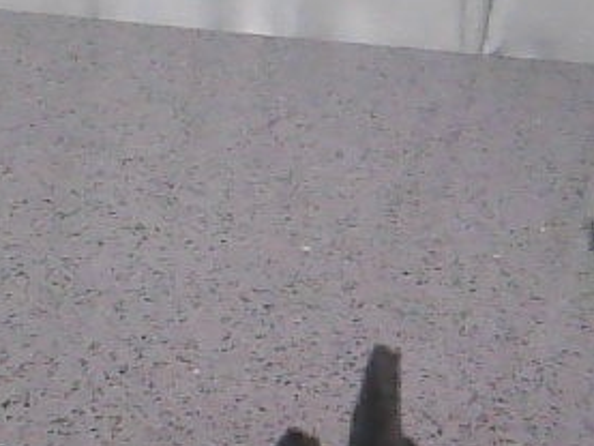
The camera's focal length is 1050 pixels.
### I want to know how far the point at (224, 339) is from the camera.
A) 42.6 cm
B) 68.3 cm
A

### I want to know how far the point at (80, 95) is from the camera.
A) 14.5 cm
B) 29.4 cm
C) 121.4 cm
D) 59.8 cm
D

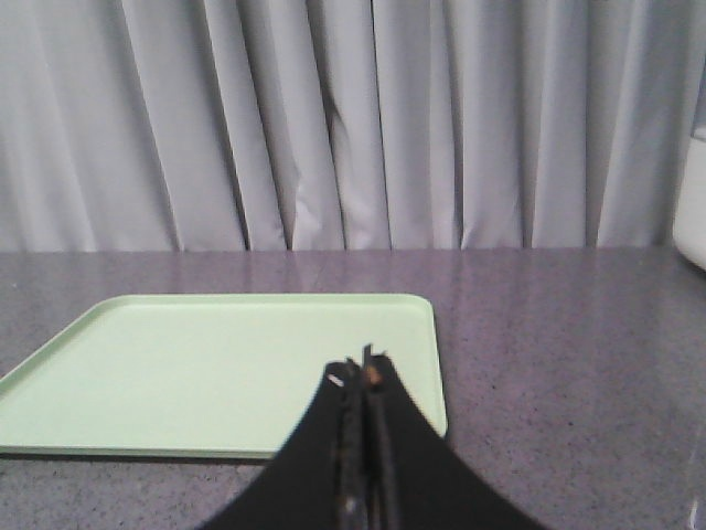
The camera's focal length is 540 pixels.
### I want to know how far the point at (562, 490) is from the camera.
A) 72.3 cm
B) 154.4 cm
C) 15.9 cm
D) 33.9 cm
D

### I want to know how far the point at (682, 329) is from the camera.
A) 78.3 cm
B) 115.8 cm
C) 53.0 cm
C

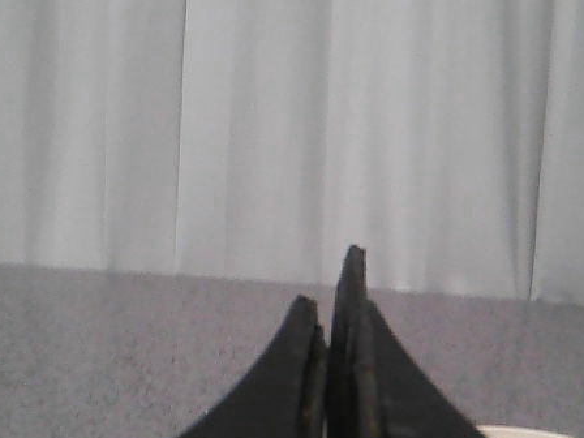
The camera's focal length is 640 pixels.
### I want to know how far the point at (545, 201) is from the camera.
A) 544.3 cm
B) 279.7 cm
C) 143.7 cm
D) 73.9 cm
D

### I want to know how far the point at (90, 101) is from the camera.
A) 151.3 cm
B) 39.7 cm
C) 77.5 cm
C

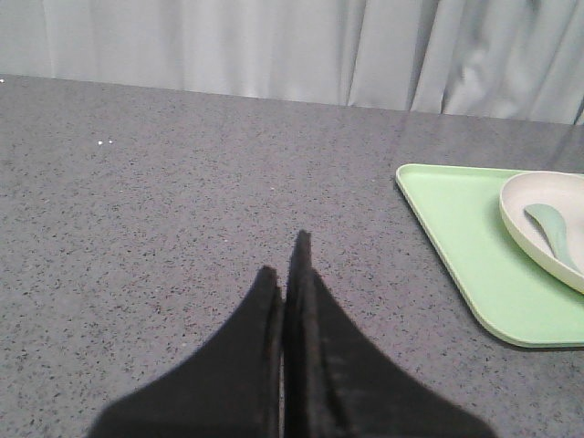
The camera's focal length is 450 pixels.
### I want to know how far the point at (540, 195) is from the camera.
A) 53.3 cm
B) 31.8 cm
A

### I want to know how far the point at (203, 67) is from the camera.
A) 66.7 cm
B) 36.4 cm
C) 122.4 cm
A

